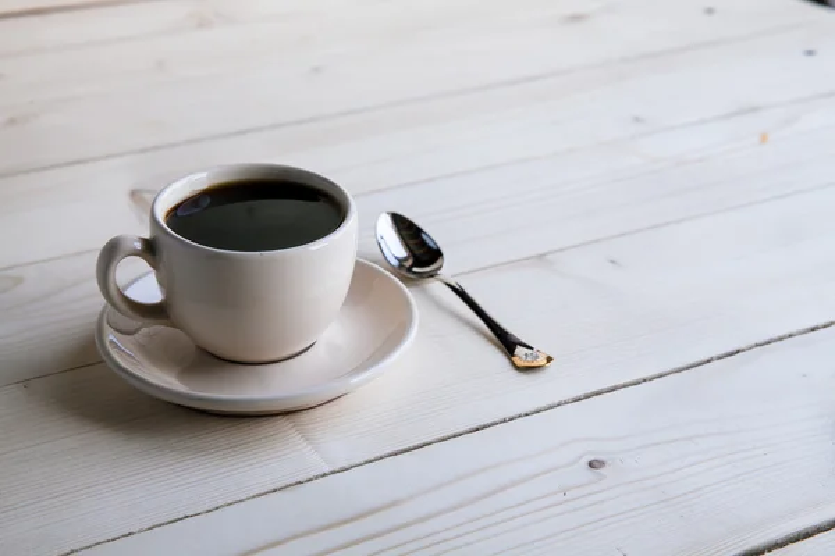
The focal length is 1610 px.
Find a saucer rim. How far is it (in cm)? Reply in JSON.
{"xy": [262, 399], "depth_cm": 67.2}
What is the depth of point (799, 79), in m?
1.090
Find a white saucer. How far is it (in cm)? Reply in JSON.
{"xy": [269, 382], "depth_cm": 70.5}
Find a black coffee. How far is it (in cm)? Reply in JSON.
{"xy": [256, 216], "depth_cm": 71.4}
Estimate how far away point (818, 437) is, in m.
0.699
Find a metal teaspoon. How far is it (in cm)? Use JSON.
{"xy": [429, 264], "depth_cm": 81.3}
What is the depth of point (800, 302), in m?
0.799
